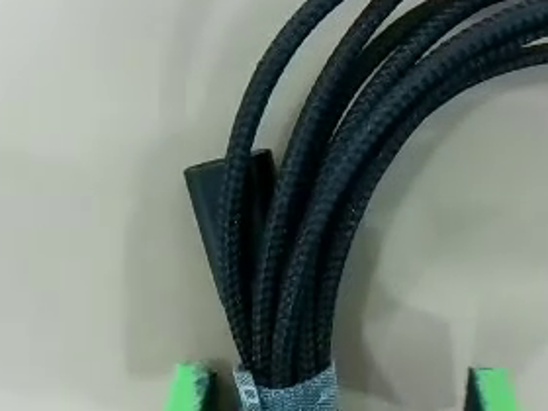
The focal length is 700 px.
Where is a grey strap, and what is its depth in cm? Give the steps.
Pixel: (296, 410)
Edges: (242, 400), (338, 398)
Size in pixels = sqrt((338 - 242)^2 + (400 - 398)^2) = 96 px
Actual size: about 1.9 cm
Distance = focal length * actual size / size in pixels = 700 * 1.9 / 96 = 13.9 cm
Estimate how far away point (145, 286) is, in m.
0.147
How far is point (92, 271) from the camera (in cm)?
14.5
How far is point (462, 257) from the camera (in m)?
0.153
